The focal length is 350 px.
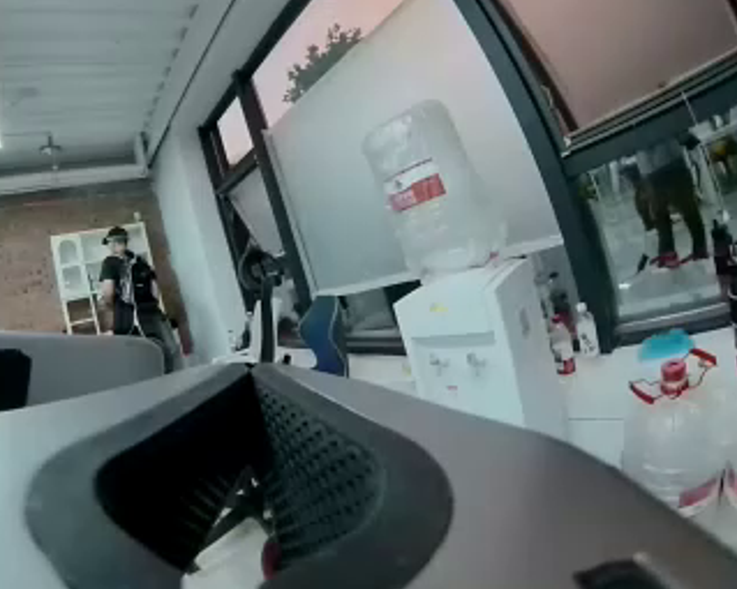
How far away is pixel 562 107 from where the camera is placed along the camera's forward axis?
3.803 ft

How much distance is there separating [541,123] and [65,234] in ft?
13.240

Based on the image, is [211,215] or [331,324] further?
[211,215]

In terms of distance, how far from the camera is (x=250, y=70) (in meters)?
2.182

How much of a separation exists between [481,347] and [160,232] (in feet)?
12.283

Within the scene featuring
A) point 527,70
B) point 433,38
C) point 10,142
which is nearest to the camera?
point 527,70

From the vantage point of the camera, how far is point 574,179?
1185 mm

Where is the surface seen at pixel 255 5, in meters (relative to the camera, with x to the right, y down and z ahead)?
(-0.604, -1.789, 1.598)

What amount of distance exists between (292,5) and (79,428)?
2471mm

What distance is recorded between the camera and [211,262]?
2.910m

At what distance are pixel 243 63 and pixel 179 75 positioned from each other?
59.2 centimetres

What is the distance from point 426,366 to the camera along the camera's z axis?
3.397 feet

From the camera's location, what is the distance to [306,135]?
2028 mm

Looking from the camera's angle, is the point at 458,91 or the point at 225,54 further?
the point at 225,54

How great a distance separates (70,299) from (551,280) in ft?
12.822

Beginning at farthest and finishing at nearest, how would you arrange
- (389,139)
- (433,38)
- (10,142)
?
(10,142), (433,38), (389,139)

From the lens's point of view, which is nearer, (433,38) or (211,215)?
(433,38)

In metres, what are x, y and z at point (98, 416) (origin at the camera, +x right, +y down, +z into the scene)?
(-0.058, 0.032, 0.064)

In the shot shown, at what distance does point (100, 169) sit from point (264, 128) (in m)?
2.177

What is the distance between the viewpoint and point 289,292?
274.8cm

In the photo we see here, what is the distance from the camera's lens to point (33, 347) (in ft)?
0.270

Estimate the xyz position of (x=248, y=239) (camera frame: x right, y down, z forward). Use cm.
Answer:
(-107.9, -48.3, 301.0)

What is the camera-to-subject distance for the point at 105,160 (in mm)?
2877
